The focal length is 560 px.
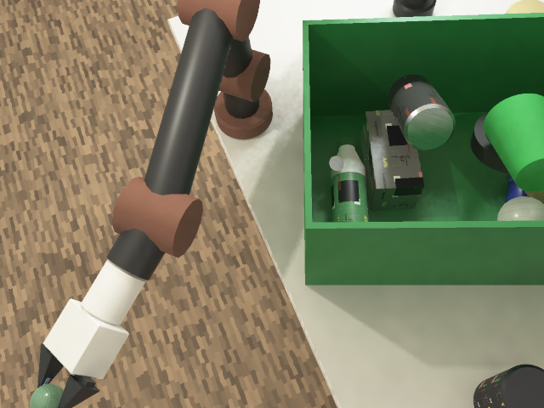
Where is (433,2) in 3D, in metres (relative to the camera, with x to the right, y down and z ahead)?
(0.285, -0.355, 0.989)

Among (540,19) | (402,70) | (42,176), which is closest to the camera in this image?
(540,19)

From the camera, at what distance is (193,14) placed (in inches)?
26.88

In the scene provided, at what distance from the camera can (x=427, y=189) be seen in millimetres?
873

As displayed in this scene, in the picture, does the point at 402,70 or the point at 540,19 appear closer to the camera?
the point at 540,19

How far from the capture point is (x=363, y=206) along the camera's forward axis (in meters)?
0.816

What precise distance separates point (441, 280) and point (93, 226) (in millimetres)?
1305

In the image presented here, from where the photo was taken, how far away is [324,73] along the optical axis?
837 mm

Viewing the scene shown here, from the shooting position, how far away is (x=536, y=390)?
2.073 feet

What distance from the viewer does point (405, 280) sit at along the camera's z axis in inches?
31.32

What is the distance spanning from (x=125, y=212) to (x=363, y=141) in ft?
1.369

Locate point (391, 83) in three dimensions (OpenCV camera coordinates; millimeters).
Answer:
(183, -184, 858)

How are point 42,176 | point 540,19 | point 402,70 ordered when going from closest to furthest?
point 540,19 → point 402,70 → point 42,176

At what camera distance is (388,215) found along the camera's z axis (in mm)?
858

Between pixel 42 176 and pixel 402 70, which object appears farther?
pixel 42 176

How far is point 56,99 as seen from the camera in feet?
6.647

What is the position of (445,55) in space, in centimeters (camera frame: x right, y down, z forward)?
(24.7, -21.1, 79.8)

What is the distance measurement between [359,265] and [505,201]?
265mm

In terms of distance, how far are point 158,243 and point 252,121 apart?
0.340m

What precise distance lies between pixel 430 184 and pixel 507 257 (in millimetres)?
207

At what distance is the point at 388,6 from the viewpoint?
3.394 ft

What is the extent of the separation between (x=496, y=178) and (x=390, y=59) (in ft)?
0.833
